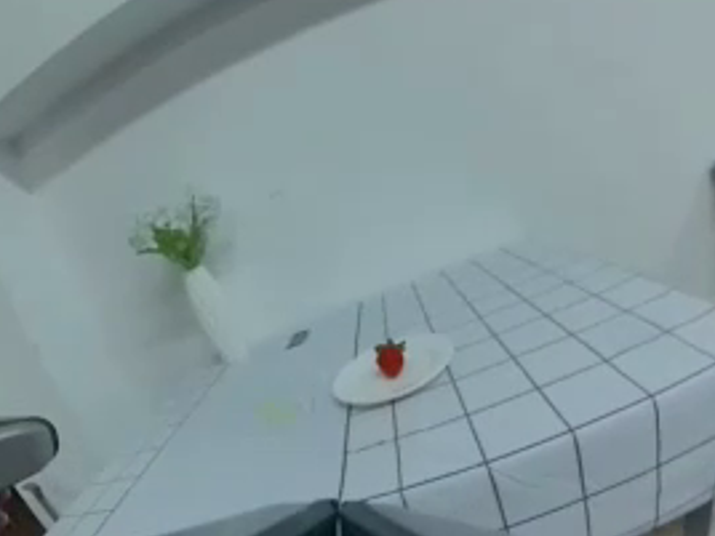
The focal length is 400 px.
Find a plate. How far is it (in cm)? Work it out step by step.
Position in the image: (358, 385)
Opposite edges: (335, 389), (451, 350)
Apparent size = sqrt((451 - 335)**2 + (389 - 350)**2) = 122 px
Physical size ~ 14.7 cm
Depth = focal length * physical size / apparent size = 400 * 14.7 / 122 = 48.2 cm
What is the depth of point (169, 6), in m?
0.649
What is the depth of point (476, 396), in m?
0.358
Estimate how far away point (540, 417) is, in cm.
29.0
